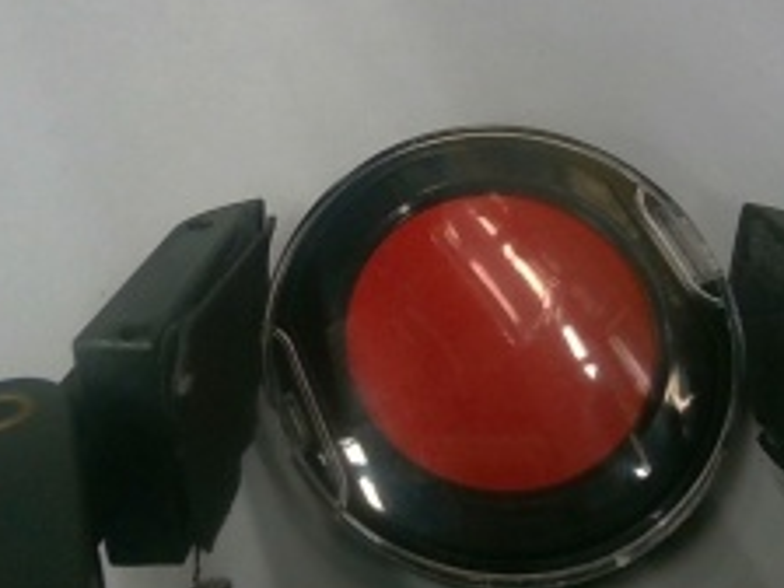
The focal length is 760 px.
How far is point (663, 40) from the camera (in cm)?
13.2
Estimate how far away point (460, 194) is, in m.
0.094
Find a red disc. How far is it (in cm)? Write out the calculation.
Position in the image: (502, 344)
Endpoints: (348, 343), (656, 343)
Span in the image = 656 - 348 = 308 px
Real span ≈ 3.4 cm
Depth = focal length * real span / span in the image = 760 * 3.4 / 308 = 8.4 cm
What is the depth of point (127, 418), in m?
0.064
